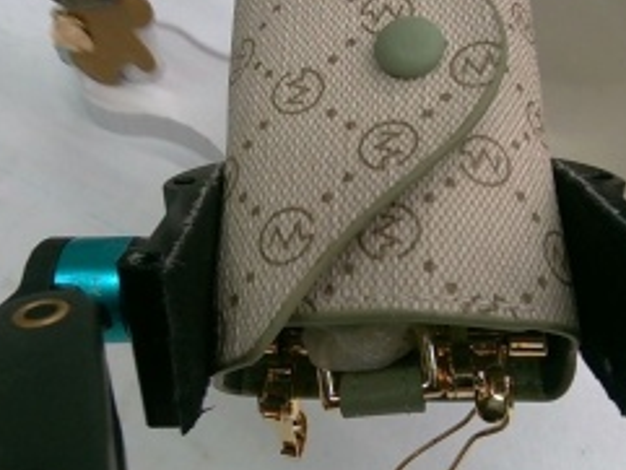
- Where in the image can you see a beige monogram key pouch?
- (383, 141)
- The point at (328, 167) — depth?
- 3.6 in
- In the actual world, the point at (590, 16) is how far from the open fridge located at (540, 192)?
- no open fridge in this image
